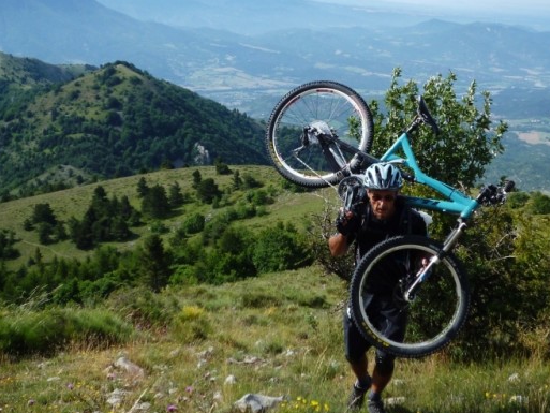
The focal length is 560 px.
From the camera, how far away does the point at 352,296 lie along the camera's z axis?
20.5ft

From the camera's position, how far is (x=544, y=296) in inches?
457

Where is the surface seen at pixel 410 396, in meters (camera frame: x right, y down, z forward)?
(1.84, 2.57, 7.72)

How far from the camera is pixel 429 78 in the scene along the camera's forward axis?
17.8 meters

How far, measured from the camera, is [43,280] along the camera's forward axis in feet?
239

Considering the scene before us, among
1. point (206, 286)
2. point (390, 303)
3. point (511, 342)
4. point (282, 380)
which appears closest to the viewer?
point (390, 303)

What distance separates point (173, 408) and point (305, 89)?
5.44 metres

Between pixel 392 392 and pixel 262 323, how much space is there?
10520mm

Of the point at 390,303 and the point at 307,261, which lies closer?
the point at 390,303

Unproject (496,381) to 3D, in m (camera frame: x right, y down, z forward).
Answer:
(3.10, 2.44, 7.83)

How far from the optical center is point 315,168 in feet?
35.6

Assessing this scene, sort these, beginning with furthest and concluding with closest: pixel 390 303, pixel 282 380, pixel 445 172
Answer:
pixel 445 172, pixel 282 380, pixel 390 303

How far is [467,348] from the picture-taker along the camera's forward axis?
11.3 metres

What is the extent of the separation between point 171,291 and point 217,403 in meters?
24.8

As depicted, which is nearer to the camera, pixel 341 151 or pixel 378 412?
pixel 378 412

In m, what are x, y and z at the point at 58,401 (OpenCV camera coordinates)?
(-2.40, 2.16, 6.70)

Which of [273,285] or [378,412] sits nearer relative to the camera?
[378,412]

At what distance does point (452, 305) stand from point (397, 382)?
3.07 m

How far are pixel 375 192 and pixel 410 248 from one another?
2.38ft

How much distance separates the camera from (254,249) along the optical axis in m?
62.3

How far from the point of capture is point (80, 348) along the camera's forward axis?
404 inches

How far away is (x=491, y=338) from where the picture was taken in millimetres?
11338

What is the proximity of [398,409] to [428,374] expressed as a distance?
2508 millimetres
